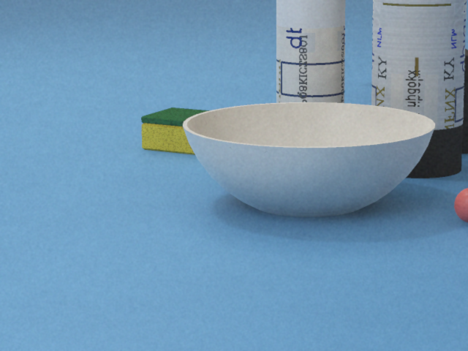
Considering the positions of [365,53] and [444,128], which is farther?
[365,53]

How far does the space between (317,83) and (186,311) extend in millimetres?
432

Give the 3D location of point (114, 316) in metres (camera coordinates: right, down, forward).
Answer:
(-0.068, 0.080, 0.761)

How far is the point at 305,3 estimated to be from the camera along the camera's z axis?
1.145 m

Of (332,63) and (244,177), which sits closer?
(244,177)

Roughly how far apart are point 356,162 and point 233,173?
8.9 centimetres

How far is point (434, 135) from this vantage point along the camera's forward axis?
3.591 feet

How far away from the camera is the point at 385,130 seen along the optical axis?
1.065 m

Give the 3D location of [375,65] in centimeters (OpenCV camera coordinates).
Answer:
(11.6, -9.0, 110.9)

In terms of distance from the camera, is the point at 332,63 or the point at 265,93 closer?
the point at 332,63

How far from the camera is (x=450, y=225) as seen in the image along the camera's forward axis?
953mm

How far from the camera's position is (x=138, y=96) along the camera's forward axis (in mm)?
1520

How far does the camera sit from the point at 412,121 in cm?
104.1

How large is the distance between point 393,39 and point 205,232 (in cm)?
25.5

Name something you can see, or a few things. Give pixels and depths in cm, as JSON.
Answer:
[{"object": "bowl", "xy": [308, 168], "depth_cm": 92.5}]

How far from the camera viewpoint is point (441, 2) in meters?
1.072

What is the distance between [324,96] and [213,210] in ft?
0.690

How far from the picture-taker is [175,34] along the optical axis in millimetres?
2112
